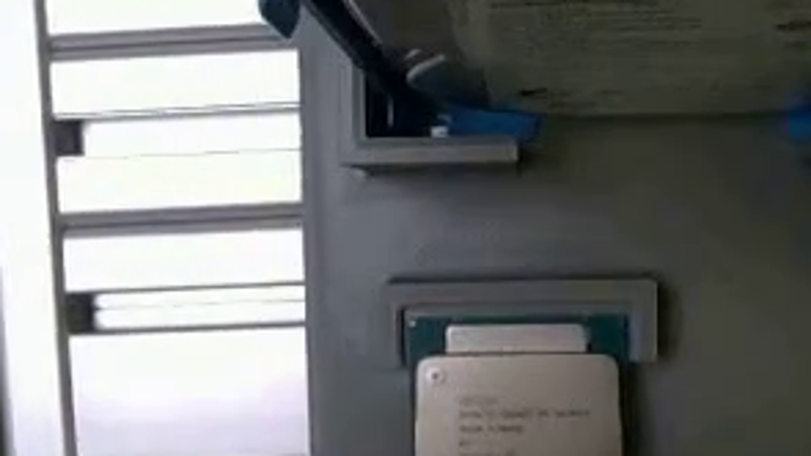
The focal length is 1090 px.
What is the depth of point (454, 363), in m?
0.221
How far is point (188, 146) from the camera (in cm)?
24.2
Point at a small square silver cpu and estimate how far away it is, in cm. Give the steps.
Pixel: (515, 429)
Endpoints: (416, 454), (622, 454)
Size in the image = 622 - 416 = 206 px
Real size ≈ 4.2 cm
Distance from the camera = focal length × real size / size in the image = 1090 × 4.2 / 206 = 22.2 cm
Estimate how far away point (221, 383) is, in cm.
24.4
